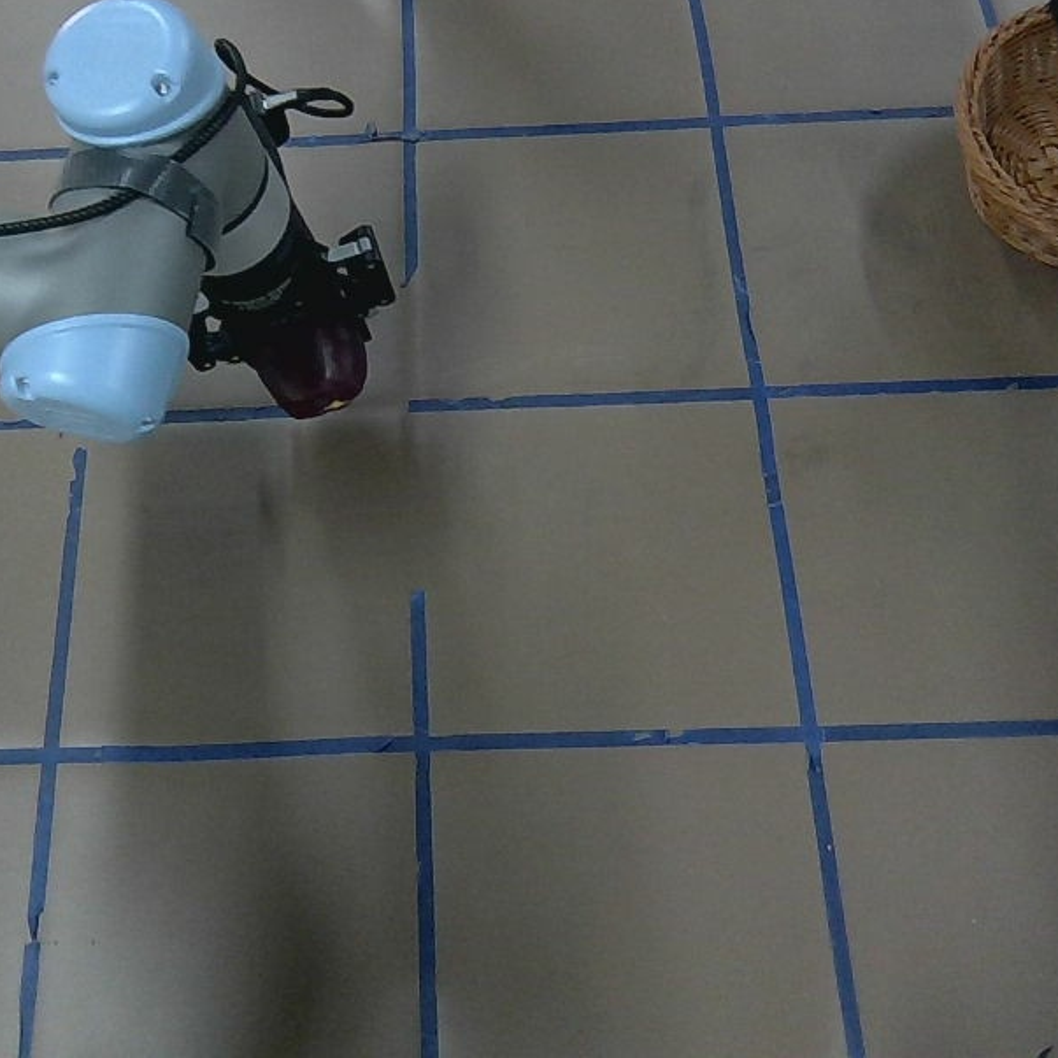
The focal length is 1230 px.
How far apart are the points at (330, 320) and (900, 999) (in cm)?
52.8
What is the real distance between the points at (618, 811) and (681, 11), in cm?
64.7
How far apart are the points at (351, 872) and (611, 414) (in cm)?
35.6
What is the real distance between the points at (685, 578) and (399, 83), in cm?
46.3
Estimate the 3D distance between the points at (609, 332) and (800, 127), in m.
0.238
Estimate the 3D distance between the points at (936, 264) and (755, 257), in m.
0.131
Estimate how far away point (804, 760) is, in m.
0.767
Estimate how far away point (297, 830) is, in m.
0.768
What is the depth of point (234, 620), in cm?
82.8
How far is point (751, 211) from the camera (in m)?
0.938
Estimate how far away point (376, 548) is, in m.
0.840
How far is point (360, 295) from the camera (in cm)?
79.2
